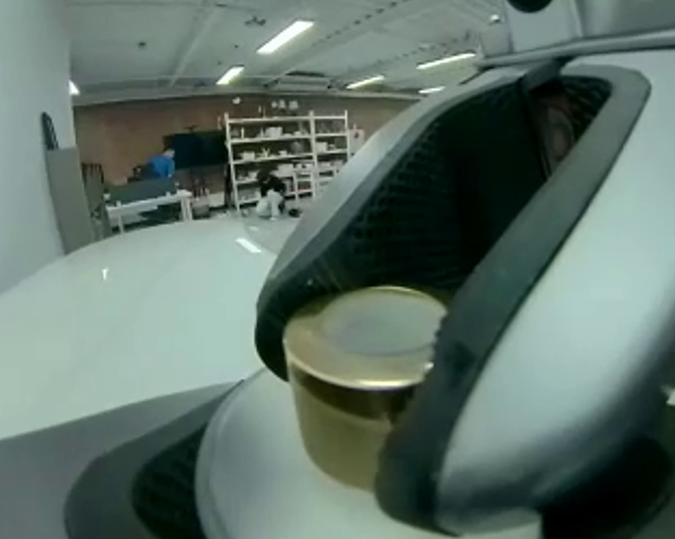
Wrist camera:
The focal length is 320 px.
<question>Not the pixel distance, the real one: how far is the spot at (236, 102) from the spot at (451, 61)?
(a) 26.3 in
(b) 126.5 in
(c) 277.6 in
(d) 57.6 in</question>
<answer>(b) 126.5 in</answer>
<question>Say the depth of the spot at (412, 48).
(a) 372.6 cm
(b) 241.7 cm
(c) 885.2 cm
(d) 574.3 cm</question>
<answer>(a) 372.6 cm</answer>
